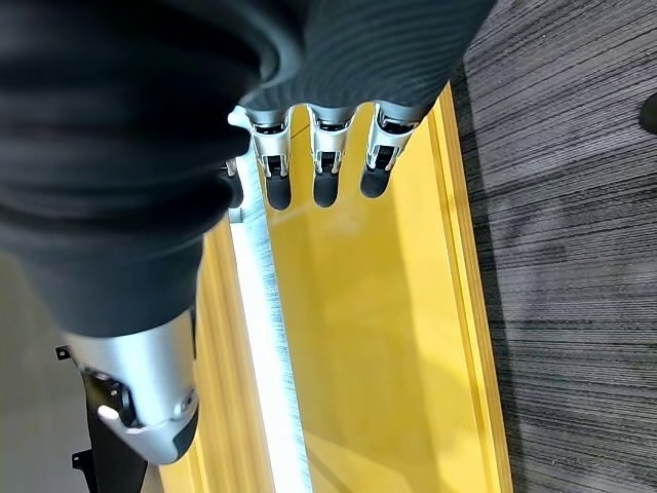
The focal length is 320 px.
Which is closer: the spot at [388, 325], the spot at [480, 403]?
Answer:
It's the spot at [480, 403].
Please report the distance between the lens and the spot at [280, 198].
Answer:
Depth: 17.0 centimeters.
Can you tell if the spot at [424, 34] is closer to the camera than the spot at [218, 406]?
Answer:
yes
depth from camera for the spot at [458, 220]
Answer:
That's 33.0 centimeters.
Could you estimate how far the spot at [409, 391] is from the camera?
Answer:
Maybe 40.2 centimeters.
